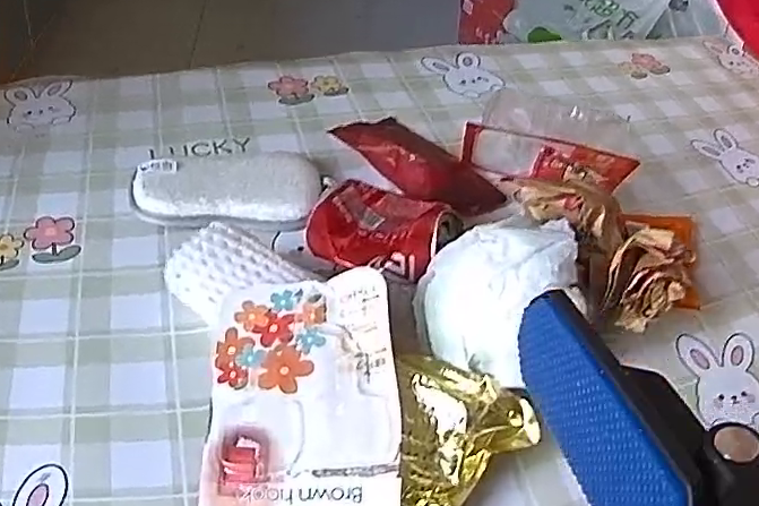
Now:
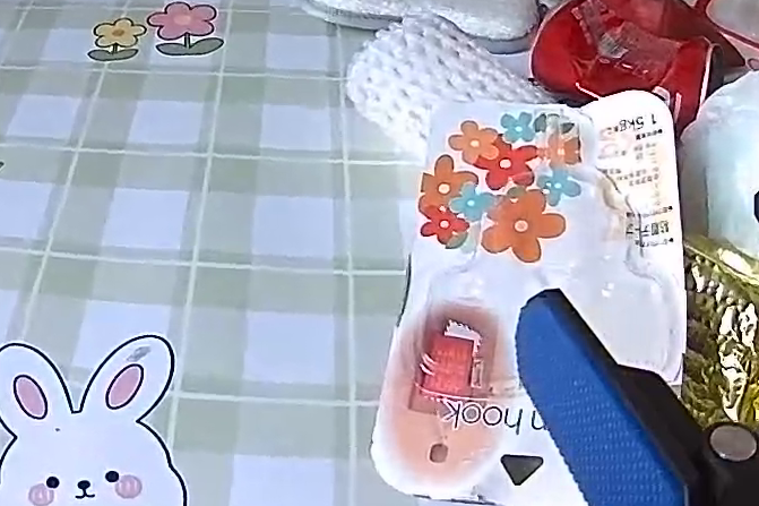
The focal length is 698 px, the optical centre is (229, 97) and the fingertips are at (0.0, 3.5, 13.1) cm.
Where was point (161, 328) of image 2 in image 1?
[56, 460]
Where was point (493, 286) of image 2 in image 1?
[265, 413]
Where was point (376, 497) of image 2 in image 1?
out of view
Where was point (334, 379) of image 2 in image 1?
[172, 482]
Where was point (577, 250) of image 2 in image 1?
[322, 383]
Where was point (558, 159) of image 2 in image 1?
[310, 321]
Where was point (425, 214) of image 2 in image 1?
[220, 368]
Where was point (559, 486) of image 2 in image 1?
out of view
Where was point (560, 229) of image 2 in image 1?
[311, 370]
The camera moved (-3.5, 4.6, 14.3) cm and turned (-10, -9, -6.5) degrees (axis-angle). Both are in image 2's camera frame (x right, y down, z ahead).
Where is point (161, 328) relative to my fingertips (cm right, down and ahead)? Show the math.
Same point in image 1: (56, 460)
Lens distortion: too large to triangulate
Depth ≈ 26.4 cm
Right of the camera ≈ -2.7 cm
Down from the camera ≈ 9.1 cm
Offset = (right, down, depth) - fingertips = (-2.7, 9.1, 26.4) - (0.0, 3.5, 13.1) = (-2.7, 5.6, 13.3) cm
Between the fingers? no
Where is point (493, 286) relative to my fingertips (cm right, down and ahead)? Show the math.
Same point in image 1: (265, 413)
Lens distortion: too large to triangulate
Depth ≈ 23.6 cm
Right of the camera ≈ 9.7 cm
Down from the camera ≈ 6.9 cm
Offset = (right, down, depth) - fingertips = (9.7, 6.9, 23.6) - (0.0, 3.5, 13.1) = (9.7, 3.4, 10.5) cm
Between the fingers? no
